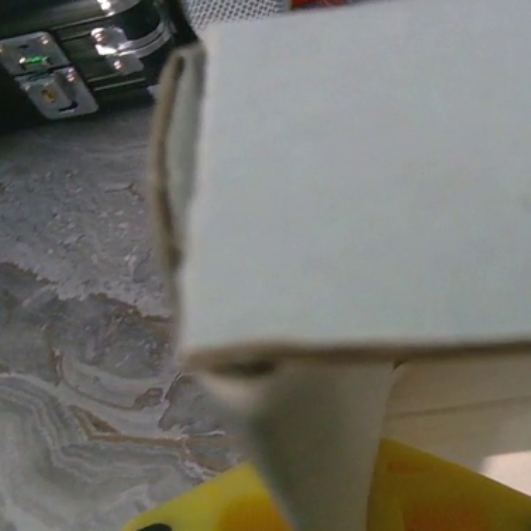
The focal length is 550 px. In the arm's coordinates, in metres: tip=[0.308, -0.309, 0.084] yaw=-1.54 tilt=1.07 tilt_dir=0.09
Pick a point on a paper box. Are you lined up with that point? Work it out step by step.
Paper box: at (490, 161)
Spot straight below the gripper: (349, 468)
Gap right in the picture ≈ 0.019 m
Gap up in the picture ≈ 0.006 m
Picture right, in the arm's axes = (cos(yaw), sin(yaw)) = (cos(-1.54), sin(-1.54)) = (0.031, -1.000)
Picture up, in the arm's axes = (-sin(yaw), cos(yaw)) = (1.000, 0.031)
Move = gap right · picture right + gap up · picture up = 0.019 · (0.031, -1.000) + 0.006 · (1.000, 0.031) = (0.007, -0.019) m
Target = tip + move = (0.308, -0.309) + (0.007, -0.019) = (0.315, -0.328) m
Distance to move = √(0.007² + (-0.019)²) = 0.02025 m
Lined up (within 0.02 m)? 0.02025 ≥ 0.02, so no
